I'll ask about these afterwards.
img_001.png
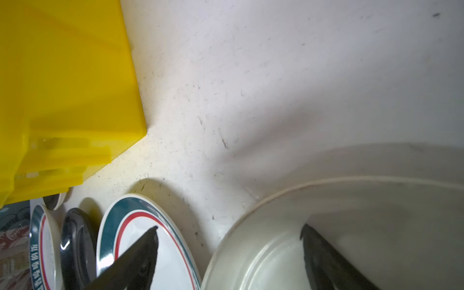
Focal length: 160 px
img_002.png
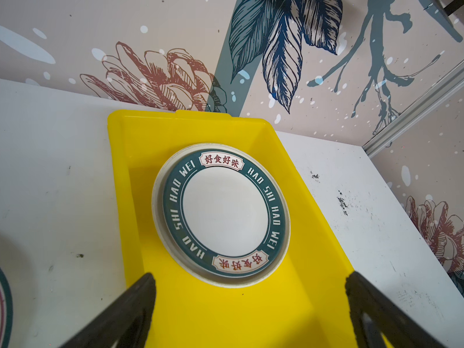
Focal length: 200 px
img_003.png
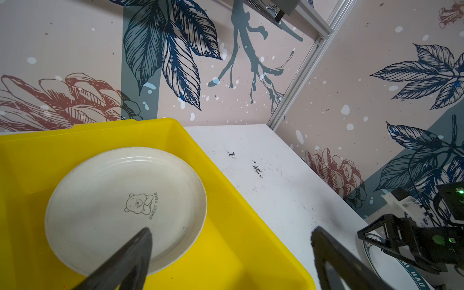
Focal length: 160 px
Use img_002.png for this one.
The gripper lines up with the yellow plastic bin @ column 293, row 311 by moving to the right.
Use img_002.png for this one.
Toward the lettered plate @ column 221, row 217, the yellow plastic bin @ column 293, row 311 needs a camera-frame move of 102 mm left, 133 mm up and 19 mm back.
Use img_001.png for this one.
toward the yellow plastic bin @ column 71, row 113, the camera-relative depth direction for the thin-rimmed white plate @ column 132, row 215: closer
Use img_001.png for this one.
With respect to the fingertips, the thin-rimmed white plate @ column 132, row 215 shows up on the left side of the frame.
